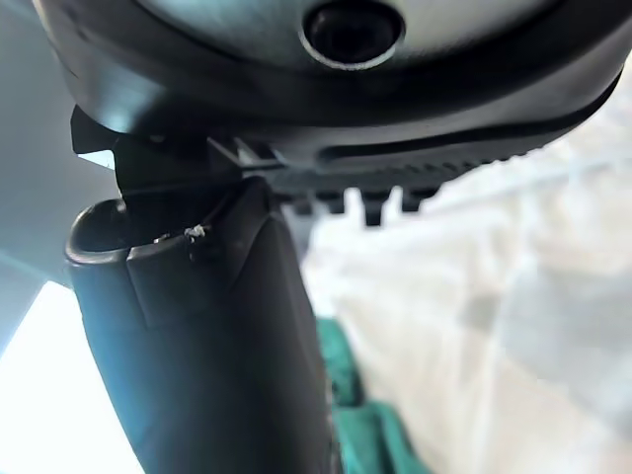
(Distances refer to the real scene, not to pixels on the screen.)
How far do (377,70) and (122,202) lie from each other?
0.06 metres

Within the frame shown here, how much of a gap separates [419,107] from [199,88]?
37 millimetres

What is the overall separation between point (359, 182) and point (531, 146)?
1.51 inches

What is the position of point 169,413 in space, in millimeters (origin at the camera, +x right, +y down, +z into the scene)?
(-31, 35, 61)

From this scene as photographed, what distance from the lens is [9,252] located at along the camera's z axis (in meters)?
1.05

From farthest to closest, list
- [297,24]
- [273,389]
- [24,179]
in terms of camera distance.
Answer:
1. [24,179]
2. [273,389]
3. [297,24]

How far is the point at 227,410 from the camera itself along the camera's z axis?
61mm

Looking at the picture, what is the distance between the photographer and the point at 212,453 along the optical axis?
0.206ft

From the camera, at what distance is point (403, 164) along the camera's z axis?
0.07m

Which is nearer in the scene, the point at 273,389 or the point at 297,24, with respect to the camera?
the point at 297,24

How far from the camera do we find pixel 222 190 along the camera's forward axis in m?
0.06

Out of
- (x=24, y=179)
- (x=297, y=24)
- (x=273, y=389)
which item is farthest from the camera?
(x=24, y=179)

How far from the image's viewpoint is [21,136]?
981 millimetres

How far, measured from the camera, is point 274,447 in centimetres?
6.6

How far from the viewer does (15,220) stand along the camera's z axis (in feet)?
3.38

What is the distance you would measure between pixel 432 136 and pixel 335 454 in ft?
0.29

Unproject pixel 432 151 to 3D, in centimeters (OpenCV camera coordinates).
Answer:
(2.4, -2.0, 6.5)

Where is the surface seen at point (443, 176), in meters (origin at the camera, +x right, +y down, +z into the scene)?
(0.031, -0.016, 0.076)

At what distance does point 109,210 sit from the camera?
6.1 cm

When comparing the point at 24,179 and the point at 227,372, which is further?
the point at 24,179

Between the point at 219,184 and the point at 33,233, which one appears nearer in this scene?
the point at 219,184

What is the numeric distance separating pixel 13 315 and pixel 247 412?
1.56 metres
